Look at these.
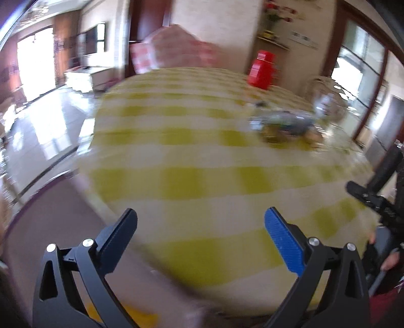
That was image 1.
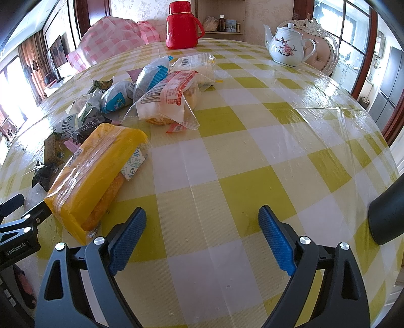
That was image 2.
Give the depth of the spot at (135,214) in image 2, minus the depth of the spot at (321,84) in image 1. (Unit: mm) -975 millimeters
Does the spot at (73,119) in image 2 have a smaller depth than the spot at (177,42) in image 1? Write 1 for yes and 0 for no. 1
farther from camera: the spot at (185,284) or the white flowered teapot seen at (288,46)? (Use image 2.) The white flowered teapot seen at (288,46)
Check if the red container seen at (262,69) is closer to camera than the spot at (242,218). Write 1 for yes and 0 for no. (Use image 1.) 0
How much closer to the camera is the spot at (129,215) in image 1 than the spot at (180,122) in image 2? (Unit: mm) 56 millimeters
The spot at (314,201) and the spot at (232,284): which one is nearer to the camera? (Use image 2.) The spot at (232,284)
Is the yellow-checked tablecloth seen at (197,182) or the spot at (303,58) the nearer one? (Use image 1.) The yellow-checked tablecloth seen at (197,182)
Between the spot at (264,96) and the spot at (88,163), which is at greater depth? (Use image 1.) The spot at (264,96)
